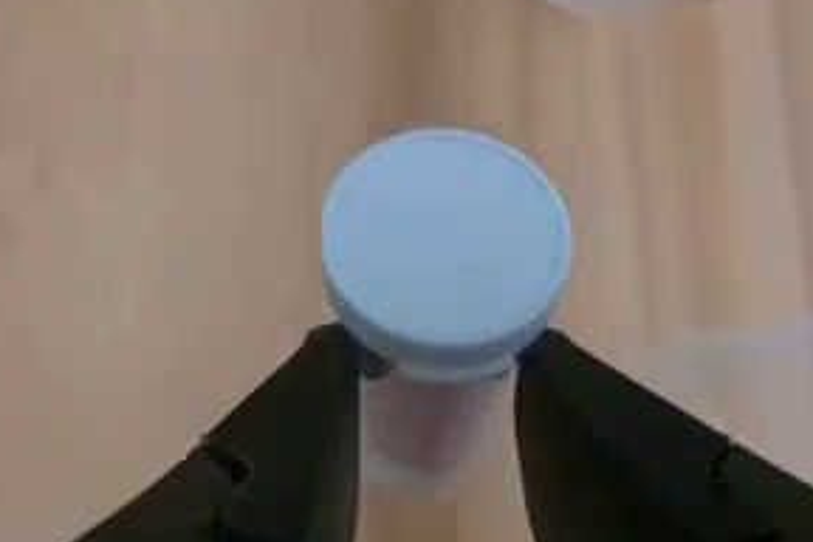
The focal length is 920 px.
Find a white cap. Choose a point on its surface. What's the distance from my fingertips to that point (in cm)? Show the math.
Where the fingertips would meet: at (448, 362), depth ≈ 10.9 cm
White cap: at (444, 213), depth ≈ 9.3 cm
Forward = object depth - fingertip depth = 9.3 - 10.9 = -1.6 cm
Right of the fingertips ≈ -0.2 cm
Down from the fingertips ≈ -1.8 cm
Total distance = √(forward² + right² + down²) = √((-1.6)² + (-0.2)² + (-1.8)²) = 2.4 cm
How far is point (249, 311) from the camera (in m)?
0.260
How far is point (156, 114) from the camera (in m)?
0.266
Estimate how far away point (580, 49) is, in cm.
29.5
